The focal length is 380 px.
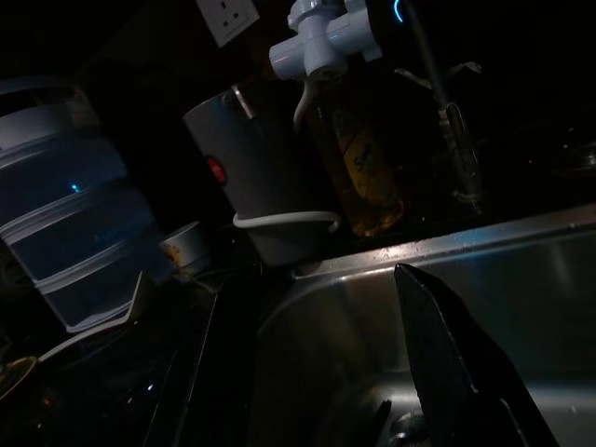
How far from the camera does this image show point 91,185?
65.0 centimetres

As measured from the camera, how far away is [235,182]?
0.487m

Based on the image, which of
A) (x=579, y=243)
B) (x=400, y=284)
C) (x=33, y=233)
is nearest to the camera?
(x=400, y=284)

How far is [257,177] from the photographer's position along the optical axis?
476 mm

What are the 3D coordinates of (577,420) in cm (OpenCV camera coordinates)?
(28.0, 20.4, 37.5)

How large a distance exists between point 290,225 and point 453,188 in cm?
20.7

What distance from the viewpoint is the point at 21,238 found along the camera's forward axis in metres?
0.619

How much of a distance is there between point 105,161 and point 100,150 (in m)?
0.022

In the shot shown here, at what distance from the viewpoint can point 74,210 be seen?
61.7 centimetres

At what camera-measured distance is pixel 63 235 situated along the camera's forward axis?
0.629 meters

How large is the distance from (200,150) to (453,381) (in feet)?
1.549

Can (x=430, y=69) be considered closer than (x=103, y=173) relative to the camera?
Yes

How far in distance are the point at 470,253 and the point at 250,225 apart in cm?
26.5

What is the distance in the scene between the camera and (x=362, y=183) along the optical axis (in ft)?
1.470

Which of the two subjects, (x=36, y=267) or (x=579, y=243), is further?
(x=36, y=267)

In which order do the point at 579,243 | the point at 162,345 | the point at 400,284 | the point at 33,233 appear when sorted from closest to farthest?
the point at 400,284, the point at 579,243, the point at 162,345, the point at 33,233

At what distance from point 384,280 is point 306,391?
165 mm

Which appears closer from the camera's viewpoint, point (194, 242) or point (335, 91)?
point (335, 91)

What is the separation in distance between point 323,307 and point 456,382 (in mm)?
414

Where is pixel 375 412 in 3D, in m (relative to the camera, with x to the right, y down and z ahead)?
(0.100, 0.250, 0.479)

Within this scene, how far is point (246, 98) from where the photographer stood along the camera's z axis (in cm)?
45.3

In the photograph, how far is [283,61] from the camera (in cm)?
29.1

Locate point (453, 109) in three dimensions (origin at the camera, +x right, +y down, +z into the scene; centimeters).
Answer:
(15.2, -10.4, 36.5)
